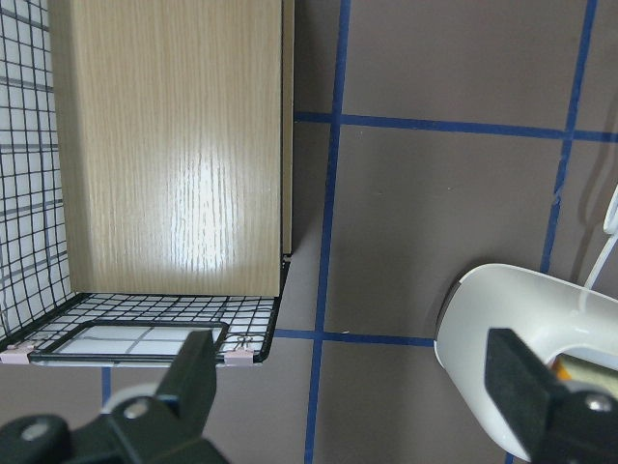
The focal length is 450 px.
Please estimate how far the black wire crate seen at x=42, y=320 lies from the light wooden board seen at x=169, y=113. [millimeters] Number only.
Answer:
205
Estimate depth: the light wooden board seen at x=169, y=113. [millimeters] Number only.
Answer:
383
